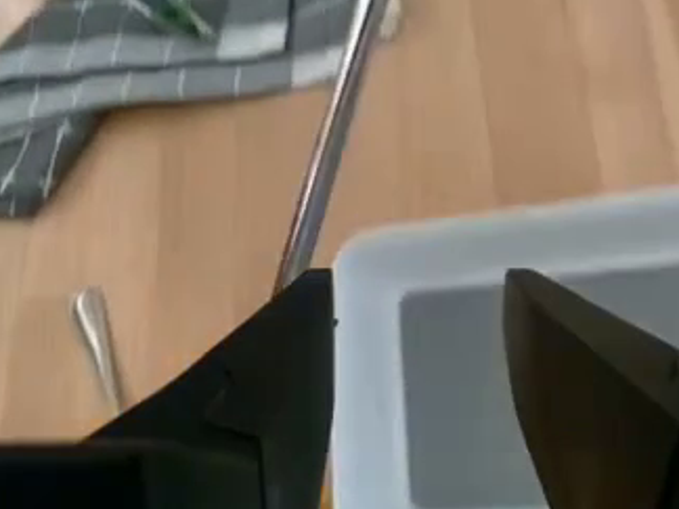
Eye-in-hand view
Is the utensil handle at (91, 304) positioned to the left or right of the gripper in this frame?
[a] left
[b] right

[a]

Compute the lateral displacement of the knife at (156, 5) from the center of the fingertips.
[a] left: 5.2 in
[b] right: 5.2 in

[a]

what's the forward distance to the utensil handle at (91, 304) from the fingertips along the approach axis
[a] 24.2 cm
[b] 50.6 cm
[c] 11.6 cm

[a]

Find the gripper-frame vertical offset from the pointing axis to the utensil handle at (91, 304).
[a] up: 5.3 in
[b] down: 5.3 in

[b]

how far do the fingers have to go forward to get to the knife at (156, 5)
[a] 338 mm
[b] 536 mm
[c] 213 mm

[a]

